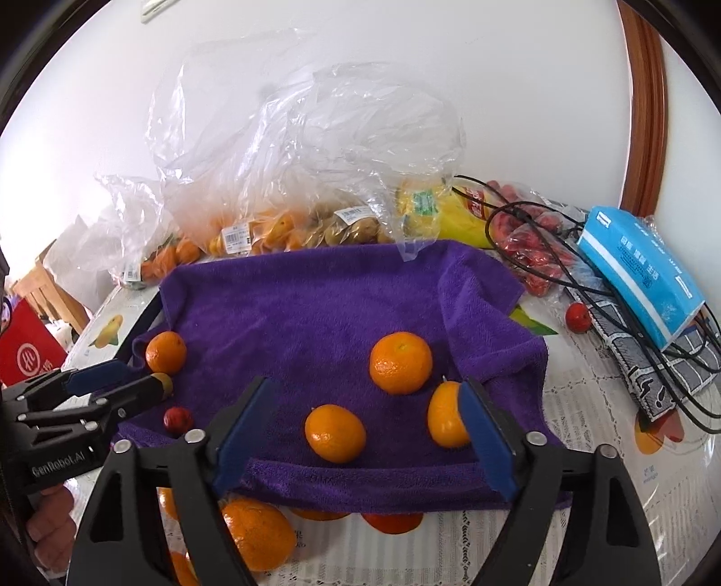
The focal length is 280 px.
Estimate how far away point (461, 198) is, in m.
0.304
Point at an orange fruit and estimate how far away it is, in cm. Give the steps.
Pixel: (401, 359)
Edges: (401, 331), (401, 394)
Span in the image = 394 - 331 = 63 px
Real span ~ 3.9 cm
Distance from the camera = focal length * real span / span in the image = 280 * 3.9 / 63 = 17.3 cm
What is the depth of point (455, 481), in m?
0.104
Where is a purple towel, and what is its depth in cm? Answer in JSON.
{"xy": [301, 318], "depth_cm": 24.3}
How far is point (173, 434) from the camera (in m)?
0.147
